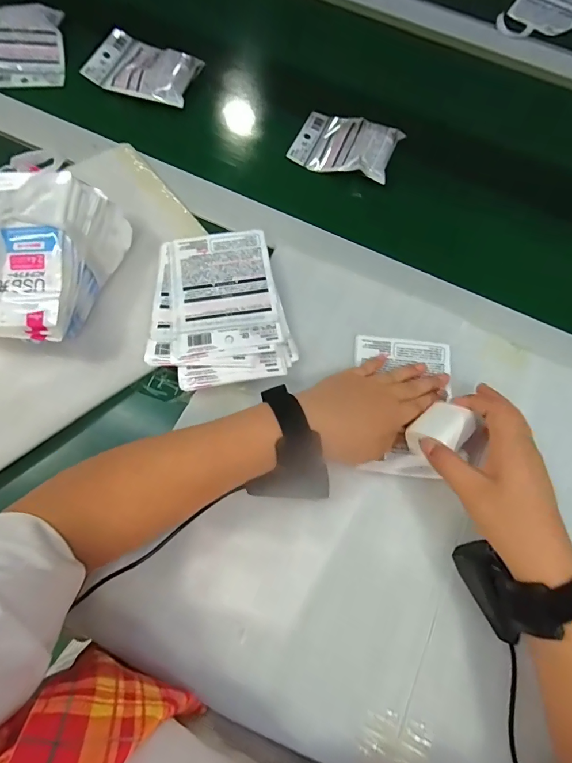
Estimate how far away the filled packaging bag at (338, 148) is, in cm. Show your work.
Endpoints: (296, 137), (392, 155)
Physical size ≈ 12.6 cm
Size in the image = √((392 - 296)² + (155 - 137)²) = 98 px
Focal length ≈ 390 px
Depth = focal length · physical size / size in the image = 390 · 12.6 / 98 = 50.1 cm
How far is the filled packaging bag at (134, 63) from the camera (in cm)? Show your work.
Endpoints: (81, 67), (184, 106)
Physical size ≈ 14.9 cm
Size in the image = √((184 - 81)² + (106 - 67)²) = 110 px
Depth = focal length · physical size / size in the image = 390 · 14.9 / 110 = 52.8 cm
